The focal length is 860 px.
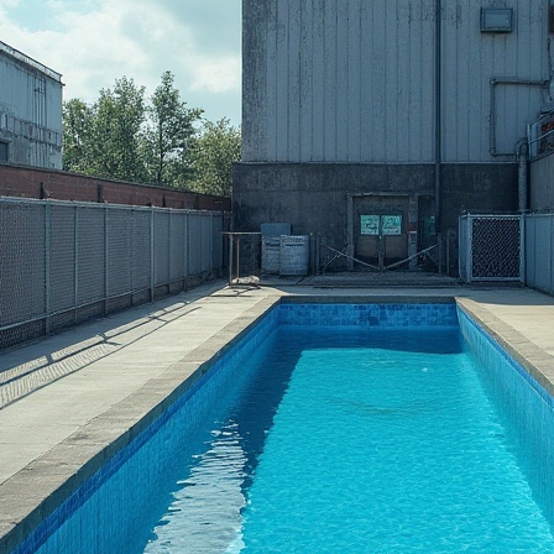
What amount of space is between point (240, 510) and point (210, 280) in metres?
17.4

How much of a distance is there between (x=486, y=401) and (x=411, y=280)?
11.7 m

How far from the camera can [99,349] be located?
10.5 metres

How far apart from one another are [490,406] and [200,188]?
52.6 m

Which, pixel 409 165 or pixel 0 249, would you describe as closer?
pixel 0 249

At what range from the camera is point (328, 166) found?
76.6 feet

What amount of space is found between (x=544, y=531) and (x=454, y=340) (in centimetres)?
919

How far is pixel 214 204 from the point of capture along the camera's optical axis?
88.5ft

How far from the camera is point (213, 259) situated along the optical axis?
23794mm

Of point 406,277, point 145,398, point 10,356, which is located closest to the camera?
point 145,398

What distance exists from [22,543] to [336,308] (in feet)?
40.4

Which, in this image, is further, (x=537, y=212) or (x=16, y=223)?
(x=537, y=212)

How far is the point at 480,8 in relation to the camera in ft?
75.0

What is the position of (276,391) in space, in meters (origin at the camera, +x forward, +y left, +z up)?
(10.33, -0.01, -1.35)

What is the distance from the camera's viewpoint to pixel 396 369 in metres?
11.7

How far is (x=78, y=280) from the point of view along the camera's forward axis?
13.0 m

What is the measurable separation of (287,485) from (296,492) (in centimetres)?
20

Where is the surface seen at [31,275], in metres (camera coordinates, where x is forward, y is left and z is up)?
(11.37, 3.10, 0.04)

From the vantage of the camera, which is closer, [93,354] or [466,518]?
[466,518]

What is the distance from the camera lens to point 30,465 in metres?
5.20

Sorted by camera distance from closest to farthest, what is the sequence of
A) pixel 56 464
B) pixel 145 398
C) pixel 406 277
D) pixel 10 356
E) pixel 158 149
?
pixel 56 464
pixel 145 398
pixel 10 356
pixel 406 277
pixel 158 149

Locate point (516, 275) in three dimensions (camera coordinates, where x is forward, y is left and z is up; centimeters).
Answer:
(2127, -609, 5)

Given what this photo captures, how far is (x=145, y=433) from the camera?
262 inches
